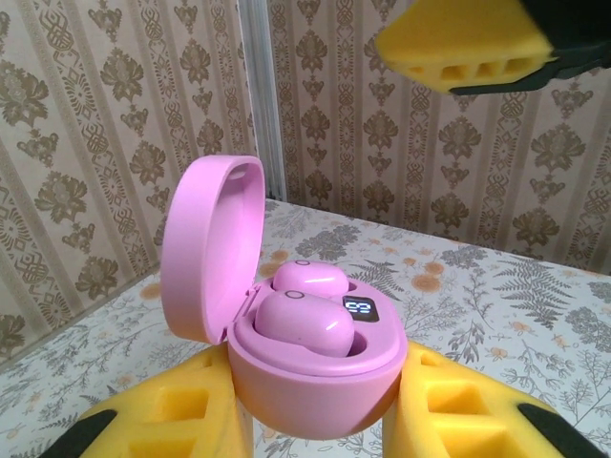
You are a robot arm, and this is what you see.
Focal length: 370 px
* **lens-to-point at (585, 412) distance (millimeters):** 359
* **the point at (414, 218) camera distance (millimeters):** 732
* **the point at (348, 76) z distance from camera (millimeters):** 672
